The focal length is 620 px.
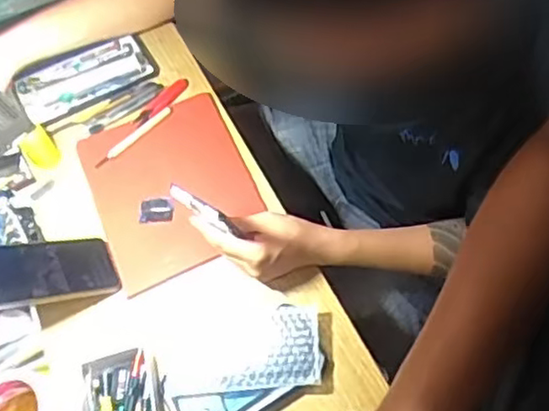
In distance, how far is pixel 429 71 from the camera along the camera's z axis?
1.862 ft

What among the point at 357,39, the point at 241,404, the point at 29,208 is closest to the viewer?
the point at 357,39

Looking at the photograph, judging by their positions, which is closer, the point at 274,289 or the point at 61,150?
the point at 274,289

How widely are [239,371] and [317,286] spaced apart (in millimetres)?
137

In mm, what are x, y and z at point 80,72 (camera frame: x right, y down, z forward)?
(-278, -196, 934)

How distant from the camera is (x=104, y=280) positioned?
79.5 cm

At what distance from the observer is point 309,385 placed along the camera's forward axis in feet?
2.414

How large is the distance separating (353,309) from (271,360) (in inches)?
7.24

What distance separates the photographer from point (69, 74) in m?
0.945

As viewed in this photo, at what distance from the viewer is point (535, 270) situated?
1.232 feet

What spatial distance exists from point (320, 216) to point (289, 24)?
0.618m

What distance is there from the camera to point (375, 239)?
0.782 metres

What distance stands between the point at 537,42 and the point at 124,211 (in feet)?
1.806

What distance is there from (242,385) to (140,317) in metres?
0.152

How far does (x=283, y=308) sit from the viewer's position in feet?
2.524

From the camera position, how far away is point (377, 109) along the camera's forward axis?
60.2 cm

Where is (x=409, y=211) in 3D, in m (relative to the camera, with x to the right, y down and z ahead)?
(0.196, 0.008, 0.883)

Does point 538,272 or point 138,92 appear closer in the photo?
point 538,272

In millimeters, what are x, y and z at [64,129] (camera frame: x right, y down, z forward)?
(-284, -108, 895)

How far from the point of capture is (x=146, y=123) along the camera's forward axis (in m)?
0.895

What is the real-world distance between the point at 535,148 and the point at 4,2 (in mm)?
822

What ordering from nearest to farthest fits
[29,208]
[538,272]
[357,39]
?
1. [538,272]
2. [357,39]
3. [29,208]

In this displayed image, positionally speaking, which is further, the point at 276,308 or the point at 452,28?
the point at 276,308
